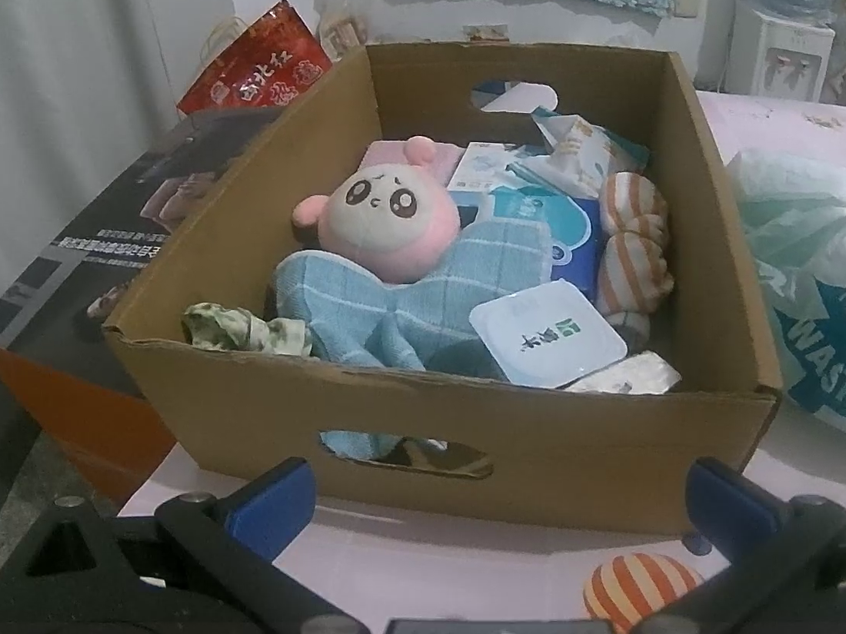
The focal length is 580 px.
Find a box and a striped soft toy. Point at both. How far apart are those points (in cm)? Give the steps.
Box: pixel (561, 458), depth: about 23.6 cm
Striped soft toy: pixel (634, 278), depth: about 35.1 cm
Offset in the image plane: about 10.2 cm
Depth offset = 35.1 - 23.6 = 11.5 cm
Straight-line distance = sqrt(offset in the image plane^2 + depth offset^2) = sqrt(10.2^2 + 11.5^2) = 15.4 cm
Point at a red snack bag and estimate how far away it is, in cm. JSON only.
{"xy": [274, 59], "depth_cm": 132.8}
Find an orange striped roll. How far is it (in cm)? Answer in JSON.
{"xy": [630, 586], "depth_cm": 25.2}
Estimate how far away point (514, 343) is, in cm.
28.6
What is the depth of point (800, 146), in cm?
57.2
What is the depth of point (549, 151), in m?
0.484
